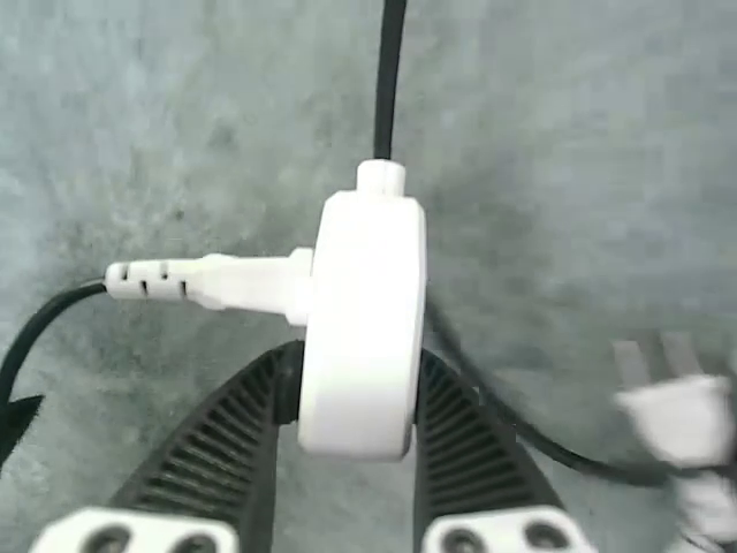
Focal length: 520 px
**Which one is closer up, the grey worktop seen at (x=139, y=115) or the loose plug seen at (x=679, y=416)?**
loose plug

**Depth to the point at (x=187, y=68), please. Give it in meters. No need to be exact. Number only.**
0.16

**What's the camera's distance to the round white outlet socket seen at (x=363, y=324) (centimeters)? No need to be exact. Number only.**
11

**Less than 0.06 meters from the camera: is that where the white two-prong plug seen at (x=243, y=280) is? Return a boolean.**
false

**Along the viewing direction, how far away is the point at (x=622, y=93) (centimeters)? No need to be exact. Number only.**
15

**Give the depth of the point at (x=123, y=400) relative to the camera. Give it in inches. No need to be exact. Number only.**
7

